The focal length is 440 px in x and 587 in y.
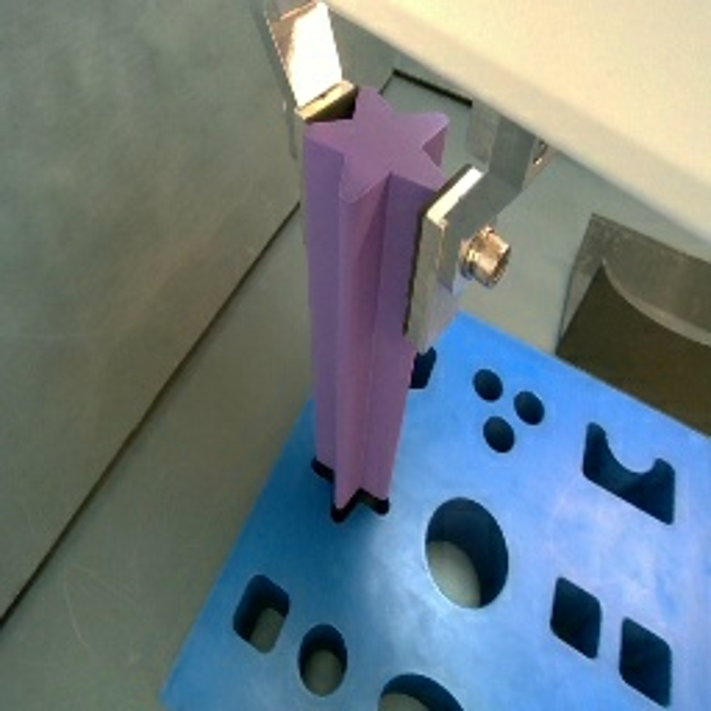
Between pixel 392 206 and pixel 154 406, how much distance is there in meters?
0.249

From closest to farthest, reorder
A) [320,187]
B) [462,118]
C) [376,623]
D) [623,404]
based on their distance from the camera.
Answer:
1. [320,187]
2. [376,623]
3. [623,404]
4. [462,118]

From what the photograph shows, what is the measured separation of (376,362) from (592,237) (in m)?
0.305

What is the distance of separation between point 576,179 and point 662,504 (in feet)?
0.977

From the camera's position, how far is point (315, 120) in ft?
0.437

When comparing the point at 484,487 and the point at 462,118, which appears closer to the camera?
the point at 484,487

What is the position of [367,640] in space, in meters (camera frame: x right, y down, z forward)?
(0.010, 0.099, 0.204)

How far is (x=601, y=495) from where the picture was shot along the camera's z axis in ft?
0.795

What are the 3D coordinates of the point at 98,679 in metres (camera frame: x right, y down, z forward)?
(-0.135, 0.131, 0.234)

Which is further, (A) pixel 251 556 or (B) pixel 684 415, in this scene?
(B) pixel 684 415

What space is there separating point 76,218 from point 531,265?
0.361 metres

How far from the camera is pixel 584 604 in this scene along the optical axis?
0.730 feet

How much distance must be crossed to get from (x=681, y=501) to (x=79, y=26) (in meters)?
0.426

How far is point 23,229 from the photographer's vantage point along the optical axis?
0.823 feet

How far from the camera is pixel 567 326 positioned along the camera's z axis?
1.097 feet

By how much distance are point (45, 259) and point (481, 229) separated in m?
0.263

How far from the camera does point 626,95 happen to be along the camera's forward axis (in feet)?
0.210

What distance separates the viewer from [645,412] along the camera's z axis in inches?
10.58

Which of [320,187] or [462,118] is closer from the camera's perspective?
[320,187]

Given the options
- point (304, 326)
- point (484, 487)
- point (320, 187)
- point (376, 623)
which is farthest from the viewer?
point (304, 326)

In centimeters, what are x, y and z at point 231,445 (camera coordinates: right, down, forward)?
(-8.0, 4.5, 30.1)

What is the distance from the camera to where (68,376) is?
10.42 inches

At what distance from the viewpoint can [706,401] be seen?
309 mm
